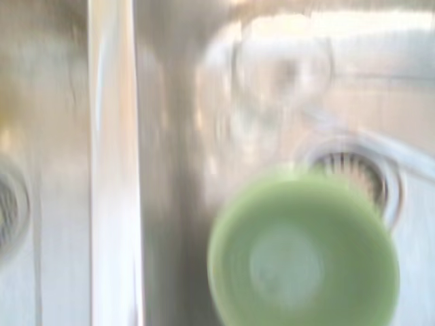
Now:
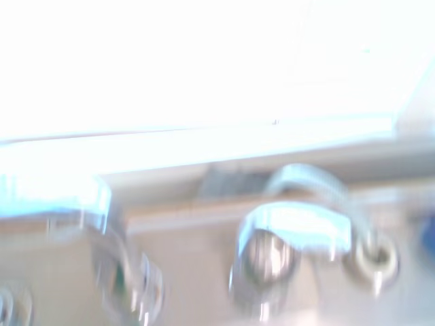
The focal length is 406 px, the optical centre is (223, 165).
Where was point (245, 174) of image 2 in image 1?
out of view
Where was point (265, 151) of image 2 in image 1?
out of view
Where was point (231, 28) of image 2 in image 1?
out of view
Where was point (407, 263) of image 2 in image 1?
out of view
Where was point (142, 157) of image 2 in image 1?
out of view
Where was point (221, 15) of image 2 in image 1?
out of view
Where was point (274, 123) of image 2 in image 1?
out of view
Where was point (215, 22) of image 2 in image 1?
out of view
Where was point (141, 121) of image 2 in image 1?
out of view
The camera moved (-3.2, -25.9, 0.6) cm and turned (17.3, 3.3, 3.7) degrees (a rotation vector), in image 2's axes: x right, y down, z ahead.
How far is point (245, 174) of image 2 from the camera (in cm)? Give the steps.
In image 1: out of view, so can't triangulate
Depth ≈ 52.9 cm
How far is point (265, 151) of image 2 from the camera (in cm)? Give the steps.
In image 1: out of view, so can't triangulate
Depth ≈ 52.4 cm
